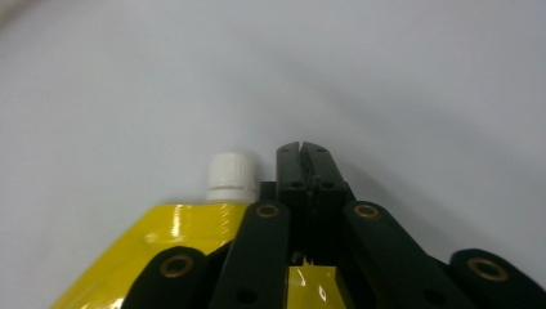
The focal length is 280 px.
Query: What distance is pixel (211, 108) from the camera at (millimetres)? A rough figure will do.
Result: about 149mm
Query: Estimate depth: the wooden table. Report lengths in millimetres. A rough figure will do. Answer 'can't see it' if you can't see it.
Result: can't see it
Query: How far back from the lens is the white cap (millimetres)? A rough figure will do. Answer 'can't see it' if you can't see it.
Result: about 109mm
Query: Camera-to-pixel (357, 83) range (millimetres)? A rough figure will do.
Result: about 146mm
